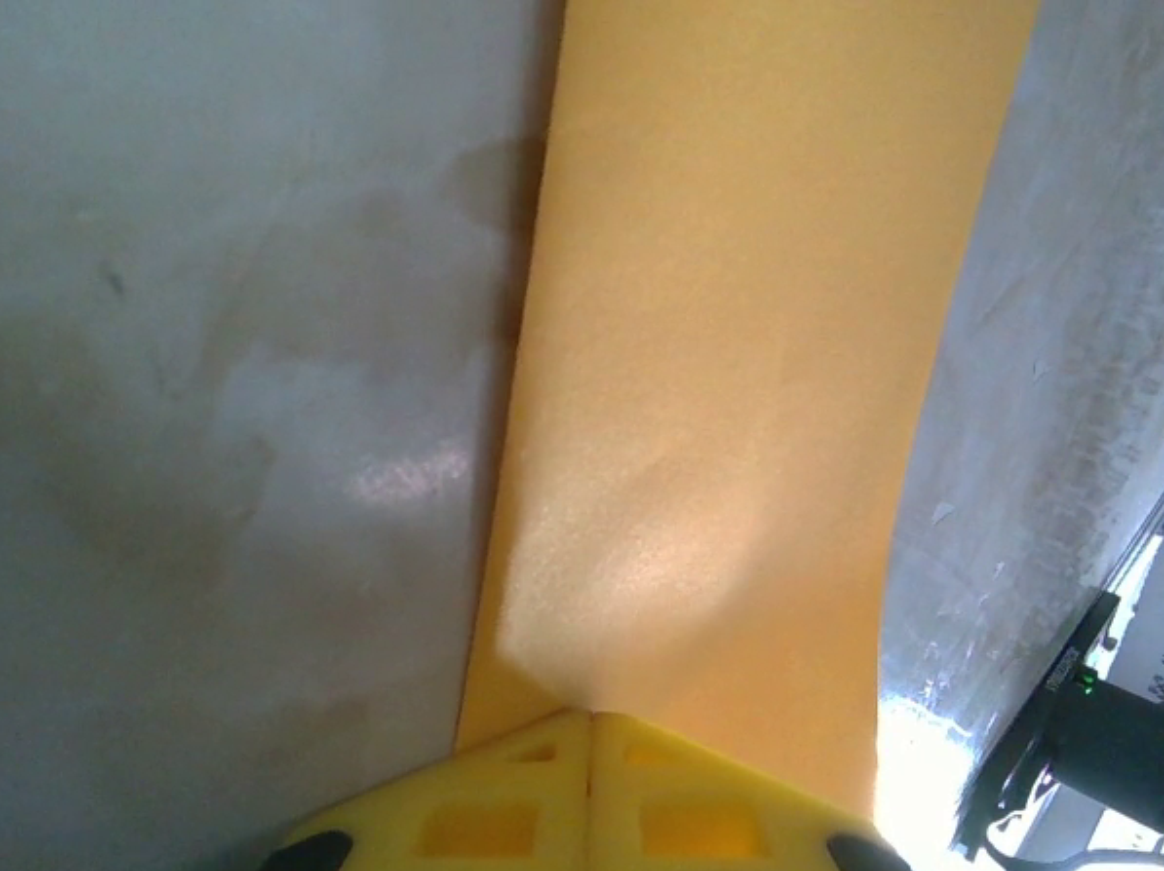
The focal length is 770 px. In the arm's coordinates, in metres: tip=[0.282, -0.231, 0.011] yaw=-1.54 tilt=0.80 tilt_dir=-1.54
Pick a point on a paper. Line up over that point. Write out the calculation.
Paper: at (749, 351)
Spot straight below the gripper: (577, 747)
Offset right in the image: about 0.026 m
Offset up in the image: about 0.045 m
Image right, in the arm's axes = (cos(yaw), sin(yaw)) = (cos(-1.54), sin(-1.54)) = (0.031, -1.000)
Image up, in the arm's axes = (-sin(yaw), cos(yaw)) = (1.000, 0.031)
Move = offset right * image right + offset up * image up = 0.026 * (0.031, -1.000) + 0.045 * (1.000, 0.031) = (0.046, -0.025) m
Target = tip + move = (0.282, -0.231) + (0.046, -0.025) = (0.328, -0.256) m
Distance to move = sqrt(0.046^2 + (-0.025)^2) = 0.052 m
Lined up before the move (within 0.02 m)? 0.052 >= 0.02, so no
